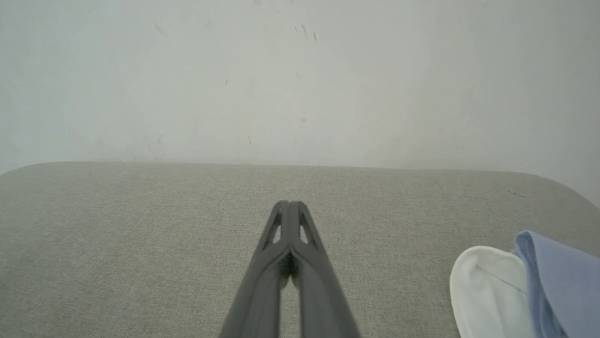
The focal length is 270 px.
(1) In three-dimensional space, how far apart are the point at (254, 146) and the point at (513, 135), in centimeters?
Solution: roughly 52 centimeters
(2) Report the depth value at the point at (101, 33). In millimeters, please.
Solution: It's roughly 529 millimeters from the lens.
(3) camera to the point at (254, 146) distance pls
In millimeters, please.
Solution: I'd say 611 millimeters.
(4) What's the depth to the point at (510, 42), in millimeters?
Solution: 441 millimeters from the camera.
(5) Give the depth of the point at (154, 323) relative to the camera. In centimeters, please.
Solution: Roughly 21 centimeters from the viewpoint.
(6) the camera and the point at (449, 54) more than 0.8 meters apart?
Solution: No
